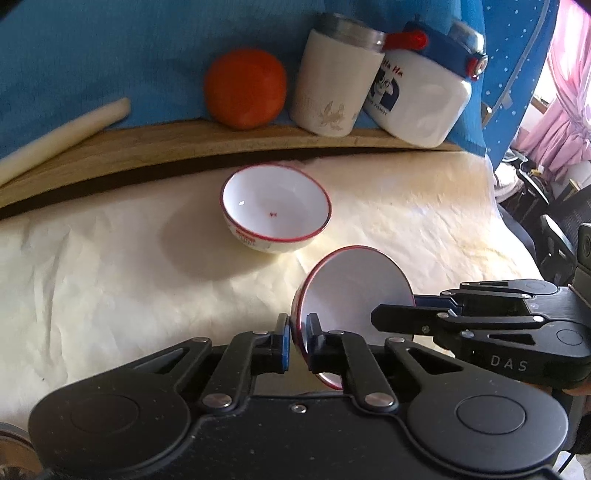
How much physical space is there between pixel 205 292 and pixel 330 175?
181 millimetres

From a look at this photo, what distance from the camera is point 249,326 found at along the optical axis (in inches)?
7.18

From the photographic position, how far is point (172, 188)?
22.7cm

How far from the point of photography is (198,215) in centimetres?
22.7

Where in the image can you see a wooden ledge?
[184, 144]

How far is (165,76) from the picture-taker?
0.605ft

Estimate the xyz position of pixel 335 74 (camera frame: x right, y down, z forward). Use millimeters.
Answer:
(30, -144, 188)

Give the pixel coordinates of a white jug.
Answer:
[420,96]

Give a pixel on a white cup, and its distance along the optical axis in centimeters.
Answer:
(329, 85), 19.6 centimeters

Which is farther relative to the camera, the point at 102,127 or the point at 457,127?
the point at 457,127

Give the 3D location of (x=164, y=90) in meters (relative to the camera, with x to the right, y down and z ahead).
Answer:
(-0.118, -0.144, 0.191)

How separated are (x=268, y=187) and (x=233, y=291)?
0.327 feet

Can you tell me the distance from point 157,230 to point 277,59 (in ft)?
0.595

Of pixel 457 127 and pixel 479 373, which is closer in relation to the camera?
pixel 479 373

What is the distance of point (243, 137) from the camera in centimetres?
20.8

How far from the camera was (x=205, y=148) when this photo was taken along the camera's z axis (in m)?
0.197

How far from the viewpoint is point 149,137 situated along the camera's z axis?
185 mm

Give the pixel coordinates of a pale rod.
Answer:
(63, 136)

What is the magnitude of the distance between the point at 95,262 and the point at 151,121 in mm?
128

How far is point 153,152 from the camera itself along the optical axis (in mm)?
178

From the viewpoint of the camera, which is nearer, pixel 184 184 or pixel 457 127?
pixel 184 184
